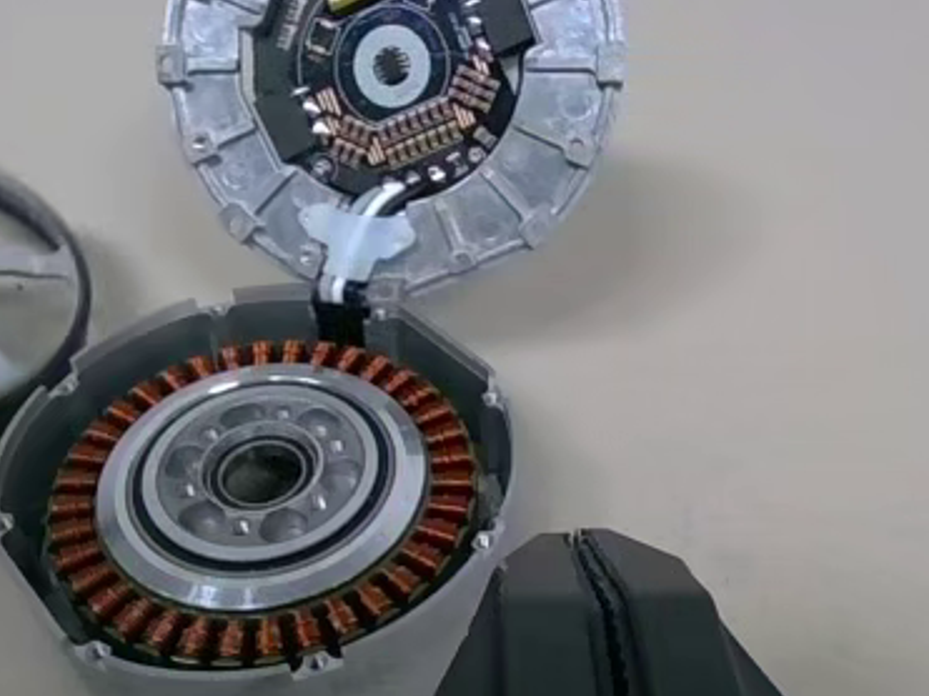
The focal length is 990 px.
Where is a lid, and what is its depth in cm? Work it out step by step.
Location: (394, 48)
Opposite edges: (159, 77), (622, 77)
Span in the image = 622 − 159 = 463 px
Physical span ≈ 9.2 cm
Depth = focal length × physical span / span in the image = 990 × 9.2 / 463 = 19.7 cm
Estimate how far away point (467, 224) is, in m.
0.201
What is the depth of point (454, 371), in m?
0.195
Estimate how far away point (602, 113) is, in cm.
19.3
